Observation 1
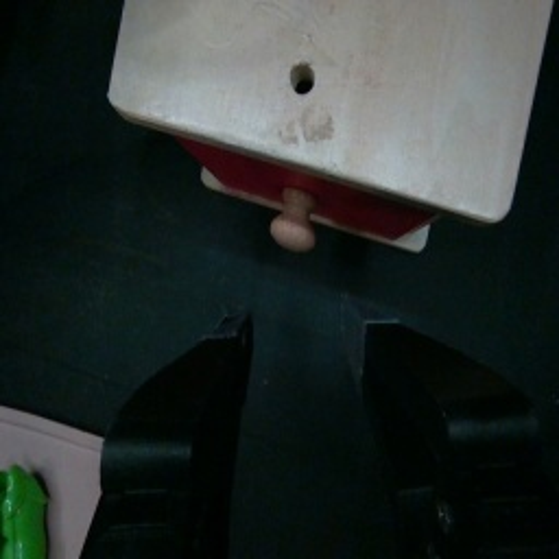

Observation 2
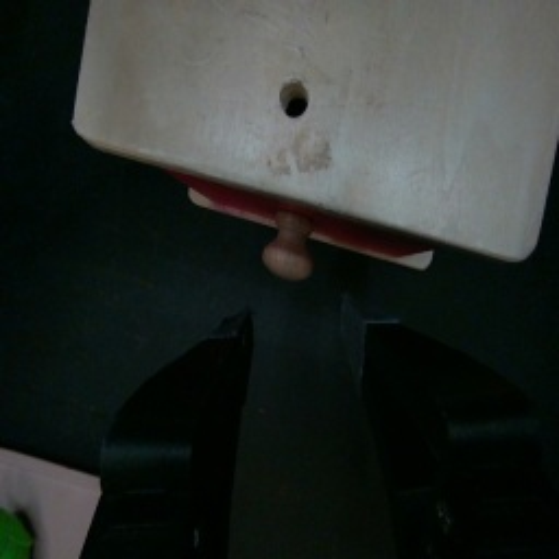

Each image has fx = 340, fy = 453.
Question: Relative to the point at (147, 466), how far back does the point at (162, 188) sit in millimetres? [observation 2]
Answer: 154 mm

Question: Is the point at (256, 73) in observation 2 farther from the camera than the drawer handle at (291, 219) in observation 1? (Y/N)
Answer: N

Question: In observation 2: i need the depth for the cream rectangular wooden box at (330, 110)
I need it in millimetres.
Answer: 102 mm

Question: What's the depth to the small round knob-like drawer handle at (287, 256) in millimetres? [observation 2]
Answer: 148 mm

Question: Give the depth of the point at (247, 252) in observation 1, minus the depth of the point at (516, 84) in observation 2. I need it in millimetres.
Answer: 133 mm

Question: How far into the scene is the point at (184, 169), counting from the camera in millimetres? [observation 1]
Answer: 239 mm

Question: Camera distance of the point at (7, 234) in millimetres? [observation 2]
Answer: 240 mm

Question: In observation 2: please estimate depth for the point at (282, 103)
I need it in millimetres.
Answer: 105 mm

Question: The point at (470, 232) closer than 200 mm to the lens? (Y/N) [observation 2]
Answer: Y

